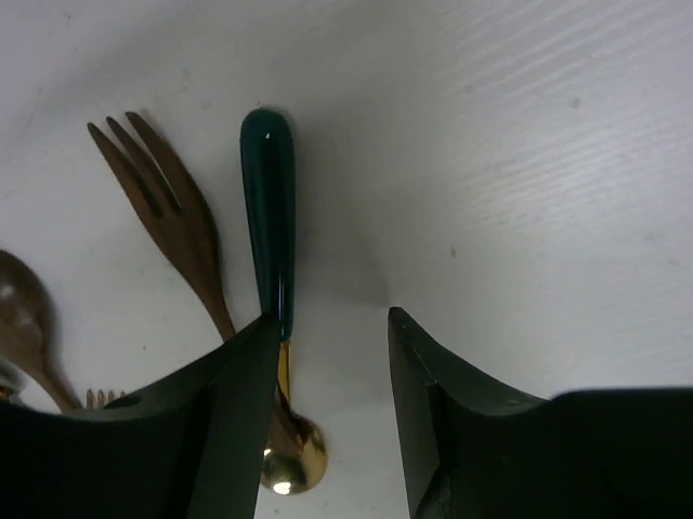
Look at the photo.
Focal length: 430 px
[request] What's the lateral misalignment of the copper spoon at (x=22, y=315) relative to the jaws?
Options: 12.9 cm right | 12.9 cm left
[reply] 12.9 cm left
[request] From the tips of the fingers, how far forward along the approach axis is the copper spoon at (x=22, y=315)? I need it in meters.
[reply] 0.014 m
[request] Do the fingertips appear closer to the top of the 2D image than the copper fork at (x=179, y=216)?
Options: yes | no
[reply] no
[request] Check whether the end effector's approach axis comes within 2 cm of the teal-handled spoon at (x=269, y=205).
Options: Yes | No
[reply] No
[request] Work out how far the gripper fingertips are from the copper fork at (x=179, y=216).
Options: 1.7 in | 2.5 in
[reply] 2.5 in
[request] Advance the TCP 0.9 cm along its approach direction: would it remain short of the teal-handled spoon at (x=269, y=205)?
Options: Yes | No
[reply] Yes
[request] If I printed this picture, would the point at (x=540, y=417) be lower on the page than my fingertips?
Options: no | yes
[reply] yes
